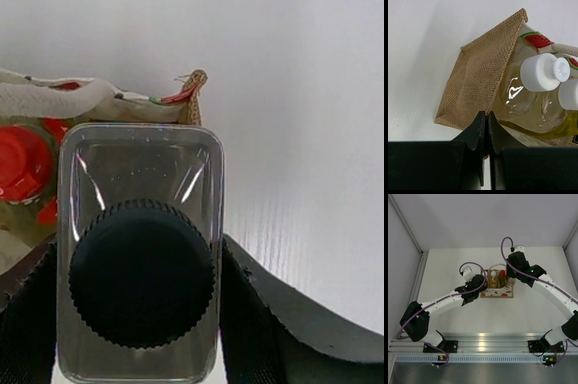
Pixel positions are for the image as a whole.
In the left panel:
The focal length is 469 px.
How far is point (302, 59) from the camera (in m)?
0.380
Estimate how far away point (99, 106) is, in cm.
21.1
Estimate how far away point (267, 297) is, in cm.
9.4
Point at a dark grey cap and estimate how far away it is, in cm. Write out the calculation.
Pixel: (142, 274)
Endpoints: (90, 327), (193, 224)
Size in the image = sqrt((193 - 90)^2 + (327 - 224)^2) = 146 px
Physical size ≈ 3.4 cm
Distance = focal length * physical size / size in the image = 469 * 3.4 / 146 = 10.9 cm
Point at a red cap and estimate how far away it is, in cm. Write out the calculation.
Pixel: (13, 164)
Endpoints: (12, 125), (12, 203)
Size in the image = 203 - 125 = 78 px
Physical size ≈ 3.0 cm
Distance = focal length * physical size / size in the image = 469 * 3.0 / 78 = 18.0 cm
